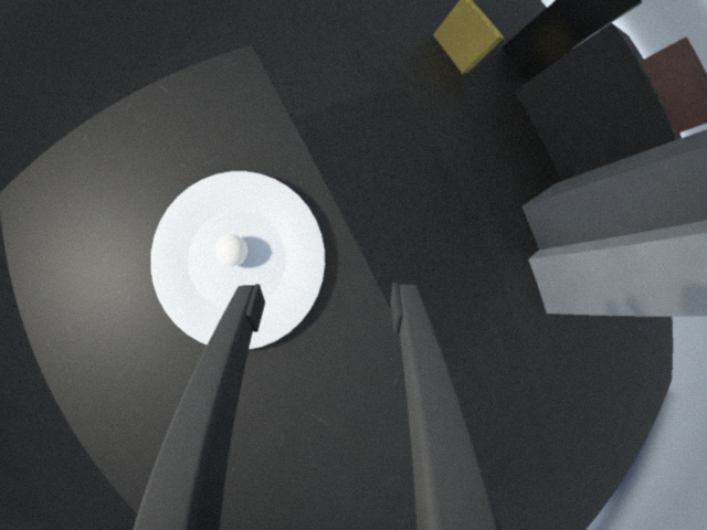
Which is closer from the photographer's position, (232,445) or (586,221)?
(232,445)

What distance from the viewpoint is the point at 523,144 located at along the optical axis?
5.030 feet

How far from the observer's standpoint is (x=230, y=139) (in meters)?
0.364

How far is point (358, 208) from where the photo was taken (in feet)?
3.884

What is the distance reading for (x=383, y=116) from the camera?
4.136 feet

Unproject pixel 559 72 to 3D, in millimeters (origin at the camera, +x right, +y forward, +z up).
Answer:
(1267, 1199, 1186)

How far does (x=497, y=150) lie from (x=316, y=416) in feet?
5.403

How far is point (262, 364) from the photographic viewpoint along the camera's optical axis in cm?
35.3

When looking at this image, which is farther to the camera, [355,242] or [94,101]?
[94,101]

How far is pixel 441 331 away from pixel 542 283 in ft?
2.356

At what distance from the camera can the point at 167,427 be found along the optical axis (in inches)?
11.99

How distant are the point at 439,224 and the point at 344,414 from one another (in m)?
1.071

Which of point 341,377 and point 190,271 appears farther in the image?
point 341,377

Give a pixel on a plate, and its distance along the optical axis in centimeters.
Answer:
[267,262], 36.3 centimeters

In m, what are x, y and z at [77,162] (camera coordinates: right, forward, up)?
(-0.430, 0.290, 0.159)

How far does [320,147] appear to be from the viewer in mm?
1162

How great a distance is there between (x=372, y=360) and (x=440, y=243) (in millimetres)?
984

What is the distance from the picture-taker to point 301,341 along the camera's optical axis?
0.370 metres

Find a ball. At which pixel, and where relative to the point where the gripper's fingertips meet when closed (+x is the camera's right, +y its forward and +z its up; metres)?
(231, 250), offset (-0.130, 0.214, 0.027)
